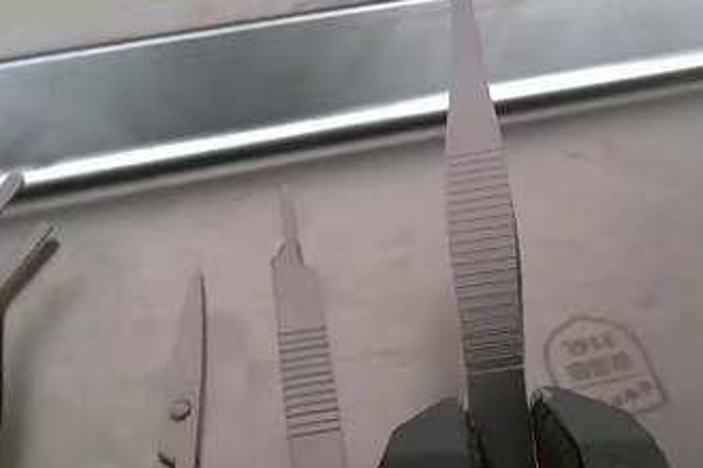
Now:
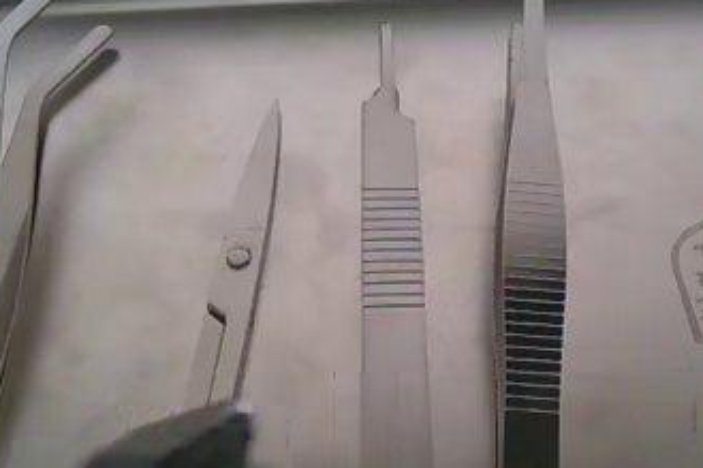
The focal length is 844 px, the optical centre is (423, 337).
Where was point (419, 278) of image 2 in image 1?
[334, 406]
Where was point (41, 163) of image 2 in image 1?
[2, 350]
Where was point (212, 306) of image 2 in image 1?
[162, 455]
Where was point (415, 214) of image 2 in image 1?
[325, 350]
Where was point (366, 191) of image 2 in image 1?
[282, 336]
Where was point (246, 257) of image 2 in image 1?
[186, 408]
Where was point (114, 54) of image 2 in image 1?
[55, 244]
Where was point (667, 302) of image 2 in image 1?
hidden
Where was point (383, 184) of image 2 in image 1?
[295, 328]
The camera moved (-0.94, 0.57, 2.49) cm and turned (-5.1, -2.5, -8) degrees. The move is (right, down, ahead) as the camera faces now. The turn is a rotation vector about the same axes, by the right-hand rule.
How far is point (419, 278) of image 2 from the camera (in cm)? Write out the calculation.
Same point in image 1: (334, 406)
Lens distortion: small
With the camera's turn undone = (334, 406) rotated by (5.1, 2.5, 8) degrees = (368, 320)
Disparity in x = 368 − 419 = -51 px
Pixels from centre = 368 − 423 = -55 px
Depth = (focal length × move right − pixels from centre × move ahead) / disparity = (844 × (-0.94) − (-55) × 2.49) / (-51) = (-793.36 − (-136.95)) / (-51) = -656.41 / (-51) = 12.9 cm
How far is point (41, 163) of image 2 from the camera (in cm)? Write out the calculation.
Same point in image 1: (2, 350)
Lens distortion: small
With the camera's turn undone = (2, 350) rotated by (5.1, 2.5, 8) degrees = (52, 220)
Disparity in y = 220 − 163 = 57 px
Pixels from centre = 220 − 337 = -117 px
Depth = (focal length × move down − pixels from centre × move ahead) / disparity = (844 × 0.57 − (-117) × 2.49) / 57 = (481.08 − (-291.33)) / 57 = 772.41 / 57 = 13.6 cm
